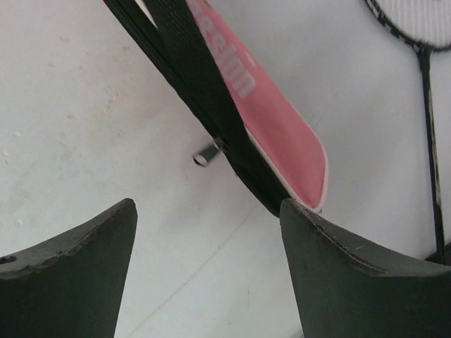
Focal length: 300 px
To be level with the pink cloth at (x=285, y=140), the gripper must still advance 1.2 in.
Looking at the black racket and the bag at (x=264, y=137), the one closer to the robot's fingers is the bag.
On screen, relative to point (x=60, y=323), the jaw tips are higher.
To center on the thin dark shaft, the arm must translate right.
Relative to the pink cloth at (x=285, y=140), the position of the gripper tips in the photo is lower.
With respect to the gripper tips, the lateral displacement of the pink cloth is 1.6 in right.
